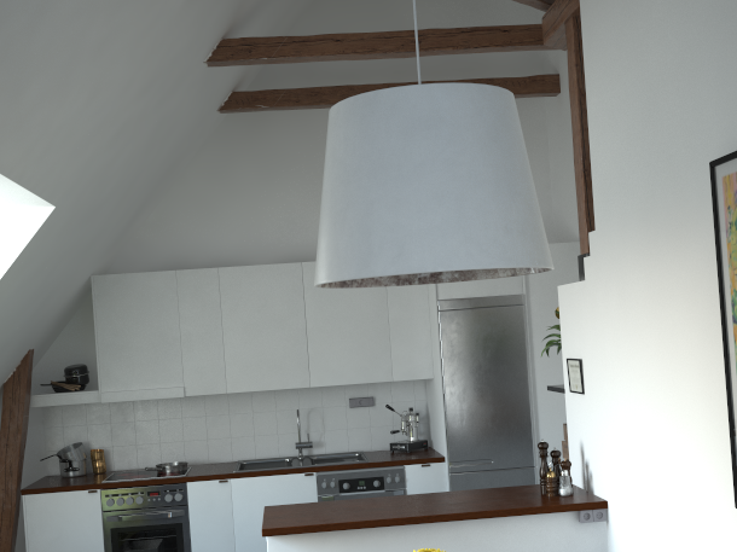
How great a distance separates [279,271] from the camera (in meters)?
7.72

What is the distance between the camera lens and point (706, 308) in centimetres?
385

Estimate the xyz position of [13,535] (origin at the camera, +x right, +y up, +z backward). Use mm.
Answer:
(-2471, -1809, -7357)

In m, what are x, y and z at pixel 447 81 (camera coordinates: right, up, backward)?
(0.58, 1.41, -7.92)

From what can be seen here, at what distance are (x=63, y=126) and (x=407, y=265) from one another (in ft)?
8.61

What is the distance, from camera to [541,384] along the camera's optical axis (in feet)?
24.7

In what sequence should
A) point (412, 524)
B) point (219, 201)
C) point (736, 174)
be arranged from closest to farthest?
point (736, 174), point (412, 524), point (219, 201)

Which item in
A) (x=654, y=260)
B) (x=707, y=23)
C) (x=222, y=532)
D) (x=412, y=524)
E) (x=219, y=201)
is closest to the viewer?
(x=707, y=23)

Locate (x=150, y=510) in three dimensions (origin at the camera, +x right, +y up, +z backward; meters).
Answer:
(-1.50, -1.61, -7.26)

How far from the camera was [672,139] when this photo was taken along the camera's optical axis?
410cm

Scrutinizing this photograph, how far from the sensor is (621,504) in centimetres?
495

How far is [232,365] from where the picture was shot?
7650mm

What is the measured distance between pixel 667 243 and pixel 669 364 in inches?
18.8

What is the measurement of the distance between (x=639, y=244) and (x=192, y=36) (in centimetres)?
274

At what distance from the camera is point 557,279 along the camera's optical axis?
759cm

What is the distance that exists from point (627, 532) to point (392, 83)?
4.09 metres

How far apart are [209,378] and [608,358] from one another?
3462 millimetres

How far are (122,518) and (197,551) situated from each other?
1.83ft

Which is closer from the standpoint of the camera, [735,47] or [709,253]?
[735,47]

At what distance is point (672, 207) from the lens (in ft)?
13.6

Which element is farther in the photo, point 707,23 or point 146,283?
point 146,283

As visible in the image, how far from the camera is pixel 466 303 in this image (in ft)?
24.6
